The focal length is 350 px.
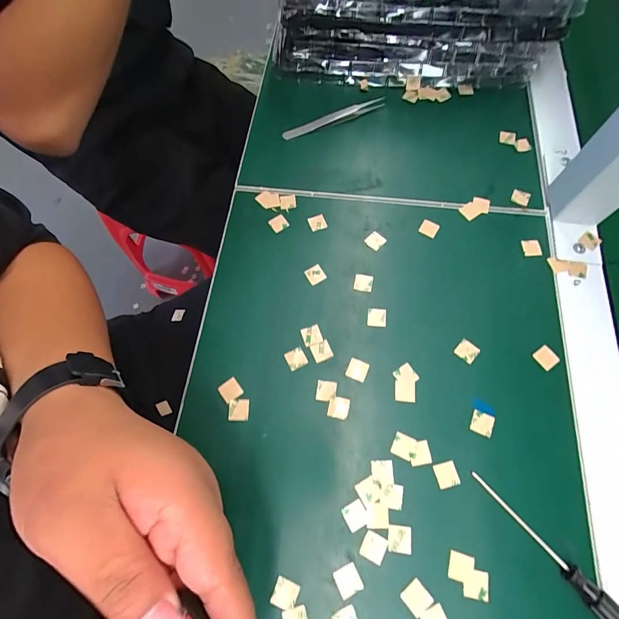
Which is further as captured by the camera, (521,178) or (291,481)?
(521,178)

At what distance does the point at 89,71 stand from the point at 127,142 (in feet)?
0.751

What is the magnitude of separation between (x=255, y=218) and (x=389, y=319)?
0.529ft

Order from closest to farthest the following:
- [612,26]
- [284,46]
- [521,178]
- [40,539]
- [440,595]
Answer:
1. [40,539]
2. [440,595]
3. [521,178]
4. [284,46]
5. [612,26]

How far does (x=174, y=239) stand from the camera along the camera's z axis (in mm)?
675

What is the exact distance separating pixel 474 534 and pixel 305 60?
46.4 cm

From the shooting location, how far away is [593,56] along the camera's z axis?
1.630 ft

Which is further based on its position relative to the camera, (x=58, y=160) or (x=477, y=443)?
(x=58, y=160)

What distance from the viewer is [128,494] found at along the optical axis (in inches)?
5.87

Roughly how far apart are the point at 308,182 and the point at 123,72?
410 mm

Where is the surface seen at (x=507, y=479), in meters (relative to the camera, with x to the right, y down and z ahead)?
(0.141, 0.121, 0.251)

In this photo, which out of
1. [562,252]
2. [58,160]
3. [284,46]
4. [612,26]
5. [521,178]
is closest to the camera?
[562,252]

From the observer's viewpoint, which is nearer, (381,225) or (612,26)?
(381,225)

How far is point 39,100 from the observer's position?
34.1 cm

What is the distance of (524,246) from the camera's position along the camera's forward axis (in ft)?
1.045

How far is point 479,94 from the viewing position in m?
0.398

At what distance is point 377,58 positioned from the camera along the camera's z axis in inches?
14.75

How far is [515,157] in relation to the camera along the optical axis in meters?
0.359

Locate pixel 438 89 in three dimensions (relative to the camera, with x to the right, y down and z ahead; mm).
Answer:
(142, -244, 390)

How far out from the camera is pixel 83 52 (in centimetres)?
33.9

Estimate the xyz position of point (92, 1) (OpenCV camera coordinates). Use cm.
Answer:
(-19.5, -27.7, 31.7)

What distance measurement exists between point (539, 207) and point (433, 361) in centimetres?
18.8

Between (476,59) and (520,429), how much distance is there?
364 millimetres
